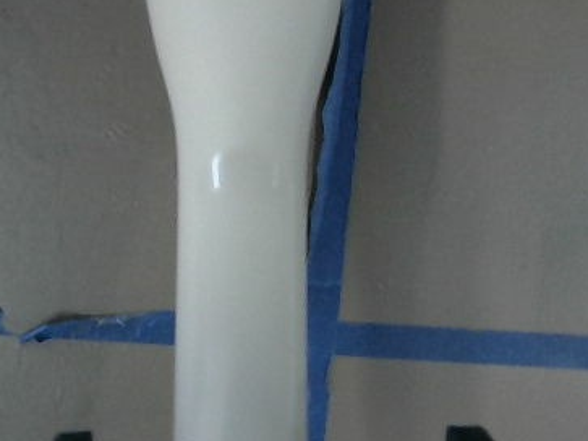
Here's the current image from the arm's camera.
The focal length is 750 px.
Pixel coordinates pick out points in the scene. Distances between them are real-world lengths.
The point at (x=477, y=135) and the point at (x=567, y=214) are 3 centimeters apart.
Seen from the camera, the point at (x=567, y=214) lies at a depth of 20 centimeters.
The real-world distance between the point at (x=8, y=119) and the point at (x=271, y=435) is approximately 10 centimeters.
The range from the camera to the point at (x=78, y=159) is 18 centimeters.
The camera depth at the point at (x=271, y=435) is 13 centimeters.
The point at (x=319, y=162) lies at a distance from the point at (x=133, y=299) of about 6 centimeters.
The range from the camera to the point at (x=319, y=162) is 19 centimeters.
